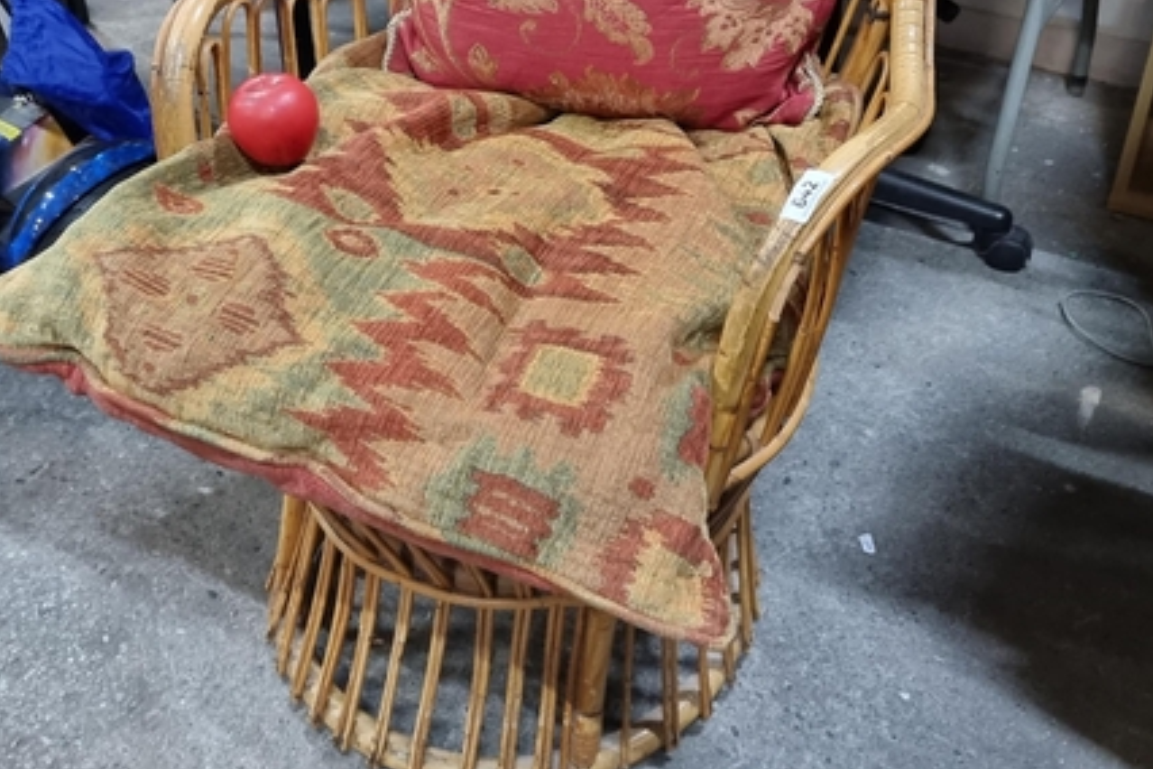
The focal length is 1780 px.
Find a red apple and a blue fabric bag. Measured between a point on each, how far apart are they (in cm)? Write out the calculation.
Red apple: at (274, 120), depth ≈ 142.5 cm
Blue fabric bag: at (71, 69), depth ≈ 189.1 cm
Offset in the image plane ≈ 29.9 cm
Depth offset = 189.1 - 142.5 = 46.6 cm
Distance = √(offset in the image plane² + depth offset²) = √(29.9² + 46.6²) = 55.4 cm
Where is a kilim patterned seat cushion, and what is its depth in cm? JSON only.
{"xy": [439, 326], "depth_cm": 129.3}
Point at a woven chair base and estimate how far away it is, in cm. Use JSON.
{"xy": [480, 662], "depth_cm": 142.9}
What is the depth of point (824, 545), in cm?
167.8
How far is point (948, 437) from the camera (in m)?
1.803
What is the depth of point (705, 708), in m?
1.505
